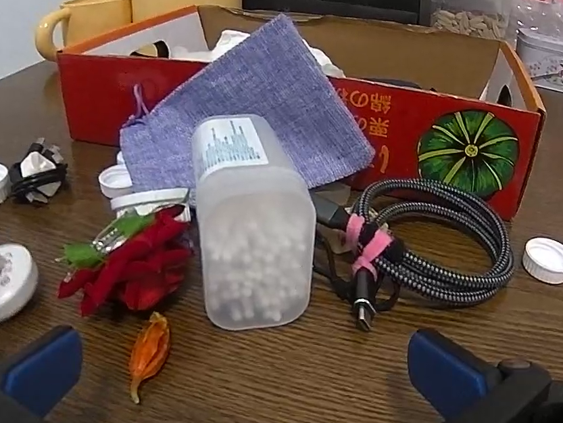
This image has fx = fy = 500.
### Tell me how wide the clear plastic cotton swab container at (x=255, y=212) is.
0.042 metres

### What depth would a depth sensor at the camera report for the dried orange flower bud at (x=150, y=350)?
0.184 metres

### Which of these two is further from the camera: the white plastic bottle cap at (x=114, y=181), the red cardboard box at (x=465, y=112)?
The white plastic bottle cap

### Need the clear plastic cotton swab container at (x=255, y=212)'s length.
0.096 metres

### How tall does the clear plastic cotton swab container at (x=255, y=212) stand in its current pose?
0.067 metres

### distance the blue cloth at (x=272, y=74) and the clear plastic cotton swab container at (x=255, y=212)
0.123 metres

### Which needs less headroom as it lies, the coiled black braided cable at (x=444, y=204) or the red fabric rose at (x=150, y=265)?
The coiled black braided cable

